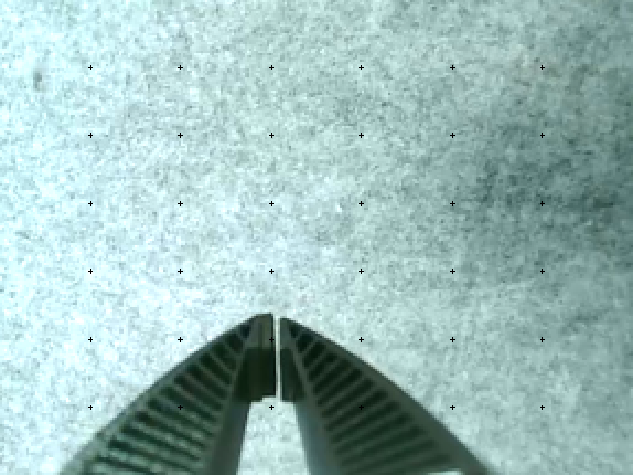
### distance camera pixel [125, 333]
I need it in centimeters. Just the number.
25.8

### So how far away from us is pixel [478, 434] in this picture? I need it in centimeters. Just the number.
22.5

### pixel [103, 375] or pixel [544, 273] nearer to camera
pixel [544, 273]

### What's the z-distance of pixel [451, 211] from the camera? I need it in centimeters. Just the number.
22.5

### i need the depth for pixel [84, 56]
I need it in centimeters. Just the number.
25.7

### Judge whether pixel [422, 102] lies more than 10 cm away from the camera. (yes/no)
yes

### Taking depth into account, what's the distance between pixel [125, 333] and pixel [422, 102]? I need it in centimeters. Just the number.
17.4

